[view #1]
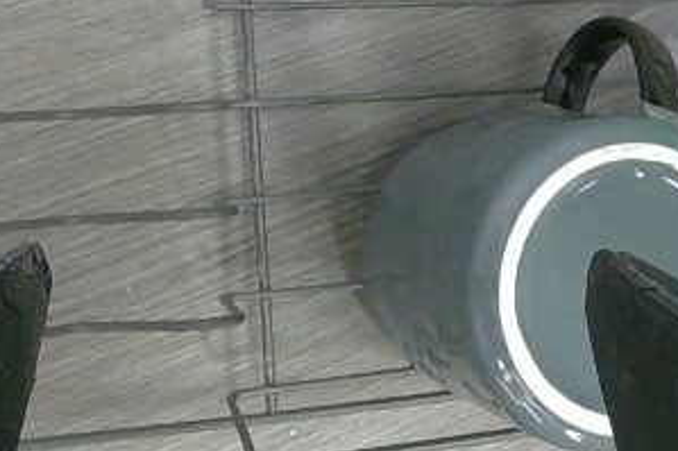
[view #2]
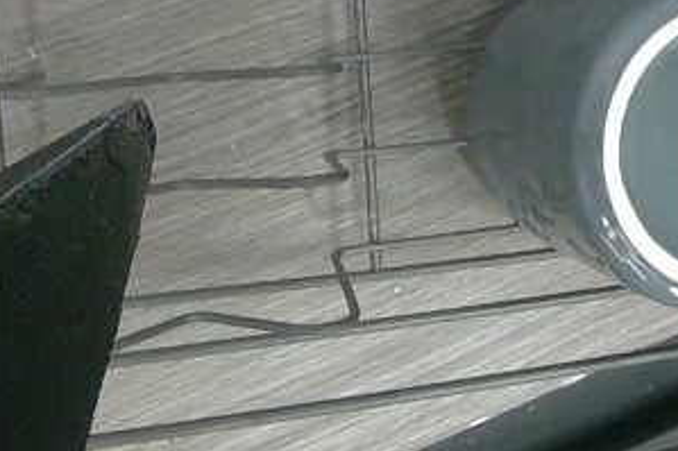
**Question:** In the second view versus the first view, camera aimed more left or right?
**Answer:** left

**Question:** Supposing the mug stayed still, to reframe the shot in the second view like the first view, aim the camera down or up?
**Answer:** up

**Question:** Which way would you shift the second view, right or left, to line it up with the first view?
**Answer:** left

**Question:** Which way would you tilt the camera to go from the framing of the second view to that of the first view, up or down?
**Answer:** up

